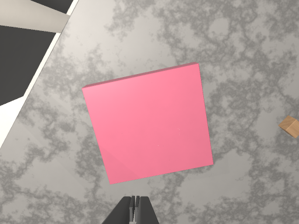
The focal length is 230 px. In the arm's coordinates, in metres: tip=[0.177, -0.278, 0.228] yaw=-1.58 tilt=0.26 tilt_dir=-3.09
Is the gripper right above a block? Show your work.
Block: at (290, 126)
Going straight down, the gripper lands at: (141, 101)
Offset right in the image ~ 0.293 m
Offset up in the image ~ -0.054 m
Image right, in the arm's axes = (cos(yaw), sin(yaw)) = (cos(-1.58), sin(-1.58)) = (-0.009, -1.000)
Image up, in the arm's axes = (-sin(yaw), cos(yaw)) = (1.000, -0.009)
Move = offset right * image right + offset up * image up = 0.293 * (-0.009, -1.000) + (-0.054) * (1.000, -0.009) = (-0.057, -0.293) m
Goal = tip + move = (0.177, -0.278) + (-0.057, -0.293) = (0.120, -0.571) m
Distance to move = sqrt((-0.057)**2 + (-0.293)**2) = 0.298 m
Lined up (within 0.02 m)? 0.298 >= 0.02, so no
